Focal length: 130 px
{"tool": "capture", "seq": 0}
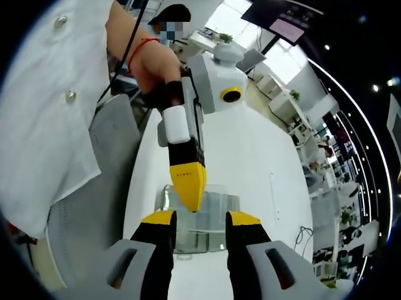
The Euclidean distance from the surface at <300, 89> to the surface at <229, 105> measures 614.7cm.
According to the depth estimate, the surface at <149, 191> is 30.4cm from the camera.
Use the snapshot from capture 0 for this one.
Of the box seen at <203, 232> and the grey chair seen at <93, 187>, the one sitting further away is the box.
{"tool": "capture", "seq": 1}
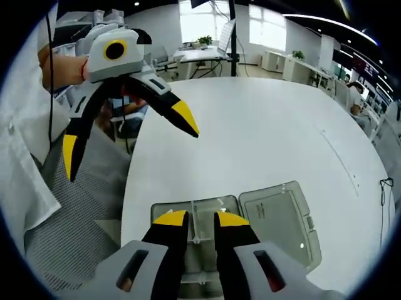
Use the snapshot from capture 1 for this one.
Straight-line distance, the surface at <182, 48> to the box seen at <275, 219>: 334.5cm.
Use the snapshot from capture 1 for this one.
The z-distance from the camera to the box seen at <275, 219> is 15.2cm.
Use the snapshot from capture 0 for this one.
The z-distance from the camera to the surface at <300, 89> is 386.7cm.
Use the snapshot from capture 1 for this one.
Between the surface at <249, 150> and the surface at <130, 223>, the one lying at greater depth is the surface at <249, 150>.
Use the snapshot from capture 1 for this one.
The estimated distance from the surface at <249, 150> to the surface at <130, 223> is 27.5cm.
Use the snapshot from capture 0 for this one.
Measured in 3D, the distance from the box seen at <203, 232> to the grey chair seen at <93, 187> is 27.0cm.
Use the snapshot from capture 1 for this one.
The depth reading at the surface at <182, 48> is 232.4cm.
